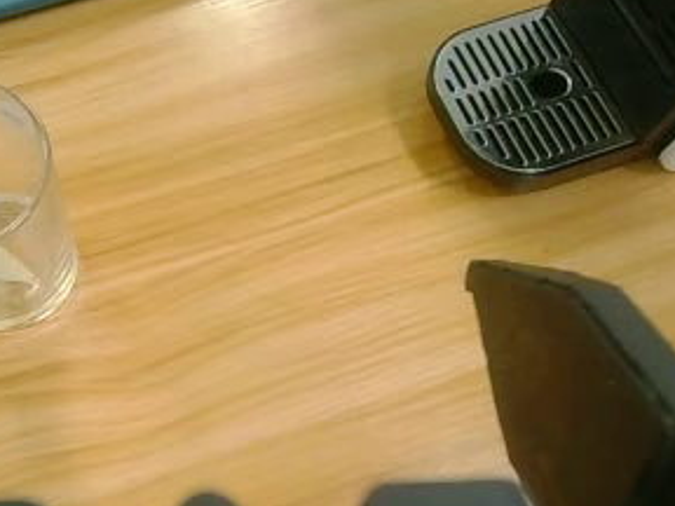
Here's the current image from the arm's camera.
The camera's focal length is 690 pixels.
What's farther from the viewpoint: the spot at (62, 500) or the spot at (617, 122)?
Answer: the spot at (617, 122)
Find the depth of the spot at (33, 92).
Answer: about 0.342 m
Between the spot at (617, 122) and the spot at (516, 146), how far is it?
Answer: about 0.050 m
